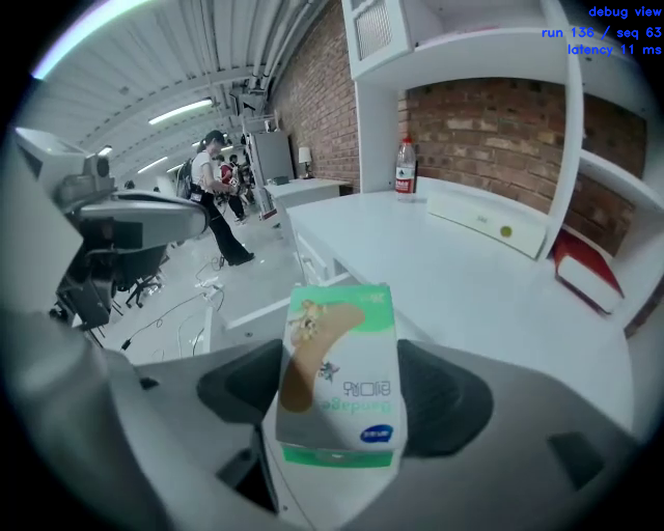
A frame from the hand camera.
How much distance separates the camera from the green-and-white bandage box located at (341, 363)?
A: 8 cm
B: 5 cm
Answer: A
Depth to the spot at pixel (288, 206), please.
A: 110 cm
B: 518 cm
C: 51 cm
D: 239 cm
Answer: A
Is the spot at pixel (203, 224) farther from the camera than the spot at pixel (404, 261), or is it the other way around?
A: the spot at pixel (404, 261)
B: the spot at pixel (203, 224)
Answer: A
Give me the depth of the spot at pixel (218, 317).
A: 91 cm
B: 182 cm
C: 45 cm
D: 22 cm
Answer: D
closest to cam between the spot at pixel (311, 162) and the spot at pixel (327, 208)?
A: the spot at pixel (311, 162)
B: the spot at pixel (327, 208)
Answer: B
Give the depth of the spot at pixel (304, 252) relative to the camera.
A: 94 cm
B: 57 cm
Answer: B
